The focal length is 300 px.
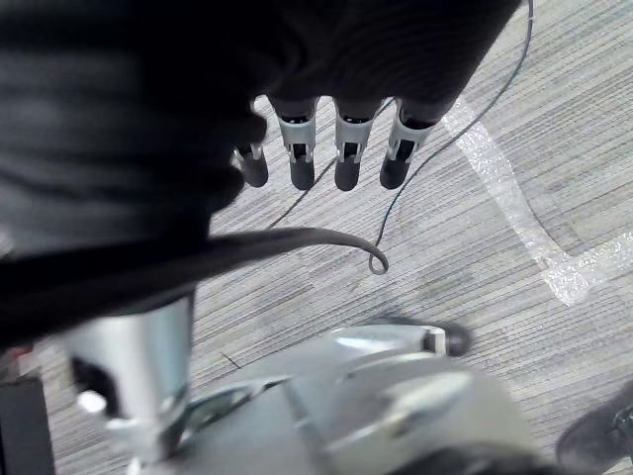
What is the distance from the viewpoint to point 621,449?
425 mm

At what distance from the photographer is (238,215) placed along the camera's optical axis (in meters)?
0.730

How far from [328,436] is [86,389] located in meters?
0.119

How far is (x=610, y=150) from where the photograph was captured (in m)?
0.477

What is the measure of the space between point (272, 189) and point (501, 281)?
0.498 meters

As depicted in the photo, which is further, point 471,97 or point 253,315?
point 253,315

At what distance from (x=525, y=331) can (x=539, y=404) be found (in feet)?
0.376

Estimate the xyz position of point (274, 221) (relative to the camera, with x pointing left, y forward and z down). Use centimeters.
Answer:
(7.9, 68.9, -6.5)

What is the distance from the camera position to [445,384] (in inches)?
8.15

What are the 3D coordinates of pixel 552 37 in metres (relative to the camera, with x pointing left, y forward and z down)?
(-0.439, 0.526, -0.382)

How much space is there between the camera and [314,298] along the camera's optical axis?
631mm

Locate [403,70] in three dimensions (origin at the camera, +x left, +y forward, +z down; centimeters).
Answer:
(-2.4, 7.7, -4.6)

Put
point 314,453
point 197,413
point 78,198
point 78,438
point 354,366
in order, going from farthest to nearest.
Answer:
point 78,438, point 354,366, point 197,413, point 314,453, point 78,198

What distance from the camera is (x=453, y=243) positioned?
0.545 m

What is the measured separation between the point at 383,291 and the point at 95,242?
0.561 m

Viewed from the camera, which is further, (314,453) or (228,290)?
(228,290)

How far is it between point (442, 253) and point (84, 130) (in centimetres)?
57.6

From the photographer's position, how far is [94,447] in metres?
0.791

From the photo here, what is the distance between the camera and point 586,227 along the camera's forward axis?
47.8 centimetres

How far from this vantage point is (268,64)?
0.197ft

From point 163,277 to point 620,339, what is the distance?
65.0cm

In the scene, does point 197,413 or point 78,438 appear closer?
point 197,413

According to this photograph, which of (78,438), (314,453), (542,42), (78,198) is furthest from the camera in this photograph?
(78,438)
